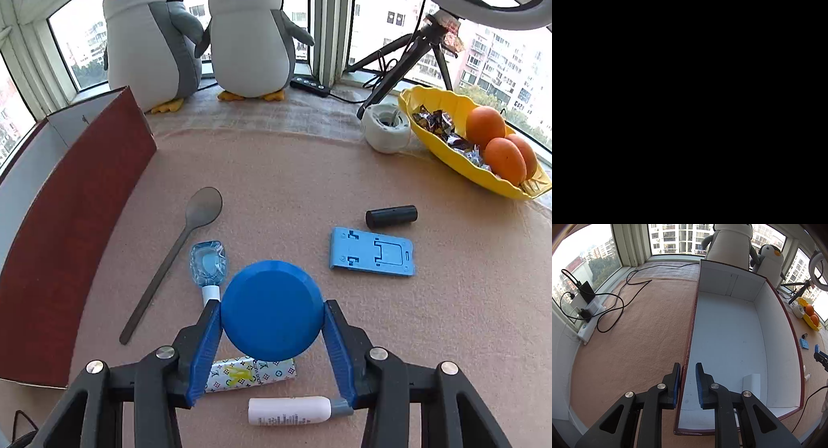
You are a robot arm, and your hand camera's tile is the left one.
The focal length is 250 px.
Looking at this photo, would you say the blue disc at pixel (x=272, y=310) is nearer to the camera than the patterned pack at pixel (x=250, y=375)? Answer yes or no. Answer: yes
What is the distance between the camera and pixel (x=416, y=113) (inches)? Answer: 10 in
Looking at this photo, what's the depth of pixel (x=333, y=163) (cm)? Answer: 27 cm
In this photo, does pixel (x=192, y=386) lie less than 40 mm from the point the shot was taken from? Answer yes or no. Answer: no
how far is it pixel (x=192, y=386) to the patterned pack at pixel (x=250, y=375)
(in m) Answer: 0.10 m
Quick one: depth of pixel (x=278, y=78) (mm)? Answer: 318 mm
